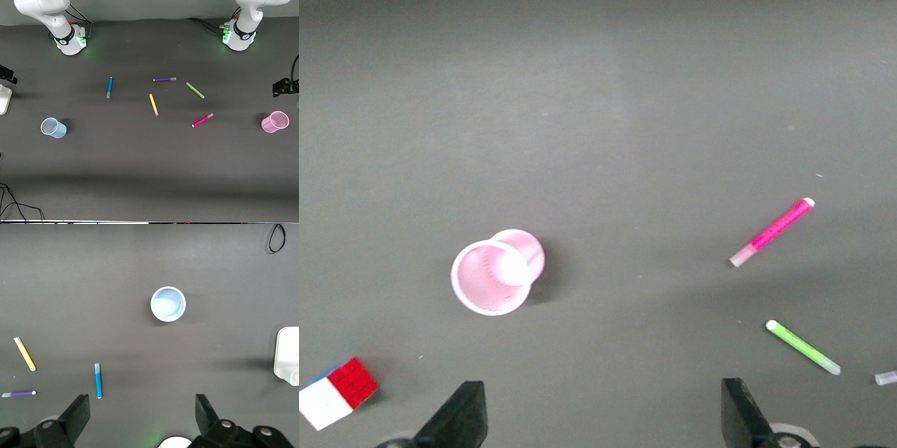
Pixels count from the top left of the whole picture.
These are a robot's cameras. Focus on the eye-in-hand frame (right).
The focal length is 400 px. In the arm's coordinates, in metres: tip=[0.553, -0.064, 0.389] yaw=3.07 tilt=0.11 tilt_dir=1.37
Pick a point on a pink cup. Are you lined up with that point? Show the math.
Pink cup: at (493, 275)
Where the gripper would land: (627, 241)
Error right in the picture ~ -0.185 m
Error up in the picture ~ -0.041 m
Picture right, in the arm's axes = (cos(yaw), sin(yaw)) = (cos(3.07), sin(3.07)) = (-0.997, 0.072)
Picture up, in the arm's axes = (-sin(yaw), cos(yaw)) = (-0.072, -0.997)
Move = error right * picture right + error up * picture up = -0.185 * (-0.997, 0.072) + (-0.041) * (-0.072, -0.997) = (0.187, 0.028) m
New position = tip + move = (0.553, -0.064) + (0.187, 0.028) = (0.740, -0.036) m
Distance to move = sqrt(0.187**2 + 0.028**2) = 0.189 m
Lined up (within 0.02 m)? 0.189 >= 0.02, so no
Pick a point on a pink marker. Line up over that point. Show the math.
Pink marker: at (773, 230)
Where the gripper would land: (627, 241)
Error right in the picture ~ 0.200 m
Error up in the picture ~ 0.012 m
Picture right, in the arm's axes = (cos(yaw), sin(yaw)) = (cos(3.07), sin(3.07)) = (-0.997, 0.072)
Picture up, in the arm's axes = (-sin(yaw), cos(yaw)) = (-0.072, -0.997)
Move = error right * picture right + error up * picture up = 0.200 * (-0.997, 0.072) + 0.012 * (-0.072, -0.997) = (-0.200, 0.002) m
New position = tip + move = (0.553, -0.064) + (-0.200, 0.002) = (0.353, -0.062) m
Distance to move = sqrt((-0.200)**2 + 0.002**2) = 0.200 m
Lined up before the move (within 0.02 m)? 0.200 >= 0.02, so no
